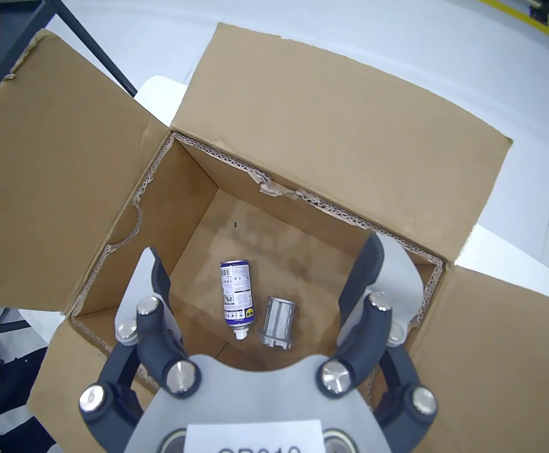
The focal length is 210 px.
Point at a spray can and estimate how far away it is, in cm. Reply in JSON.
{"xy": [236, 296], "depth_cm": 30.1}
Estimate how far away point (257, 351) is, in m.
0.32
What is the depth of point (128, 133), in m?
0.20
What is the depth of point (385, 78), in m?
0.18
